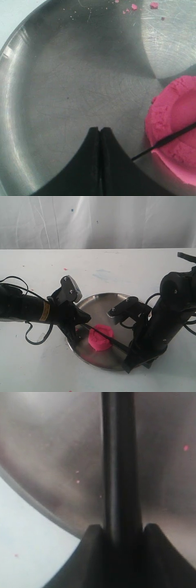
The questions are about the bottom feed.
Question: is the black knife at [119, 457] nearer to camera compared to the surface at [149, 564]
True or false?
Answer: false

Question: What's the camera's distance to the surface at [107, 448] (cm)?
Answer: The camera is 11.1 cm from the surface at [107, 448].

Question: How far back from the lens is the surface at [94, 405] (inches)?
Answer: About 5.2 in.

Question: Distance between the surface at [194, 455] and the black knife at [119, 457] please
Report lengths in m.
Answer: They're about 0.041 m apart.

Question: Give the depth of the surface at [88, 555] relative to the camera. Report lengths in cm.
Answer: Somewhere near 9.3 cm.

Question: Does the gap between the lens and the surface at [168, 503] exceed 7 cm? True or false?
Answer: true

